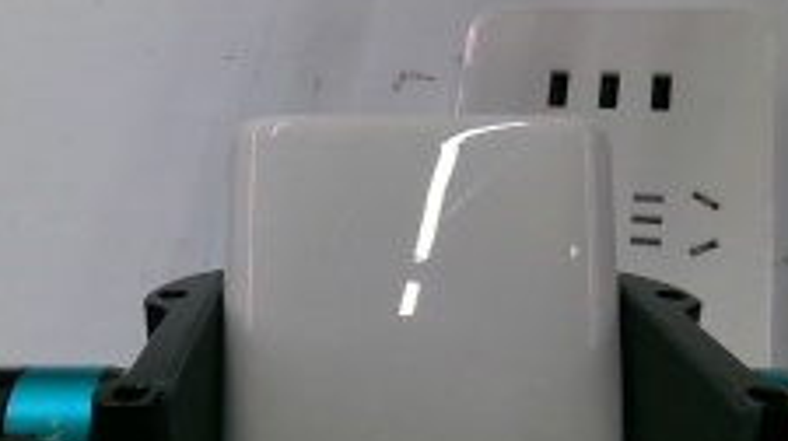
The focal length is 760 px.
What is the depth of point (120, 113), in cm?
29.1
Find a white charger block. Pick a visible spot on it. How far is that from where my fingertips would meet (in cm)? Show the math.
Where the fingertips would meet: at (411, 372), depth ≈ 11.4 cm
White charger block: at (422, 421), depth ≈ 7.8 cm
Ahead = object depth − fingertip depth = 7.8 − 11.4 = -3.6 cm
Right of the fingertips ≈ -0.2 cm
Down from the fingertips ≈ 0.3 cm
Distance = √(ahead² + right² + down²) = √((-3.6)² + (-0.2)² + 0.3²) = 3.6 cm
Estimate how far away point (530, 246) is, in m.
0.08
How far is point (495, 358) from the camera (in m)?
0.08
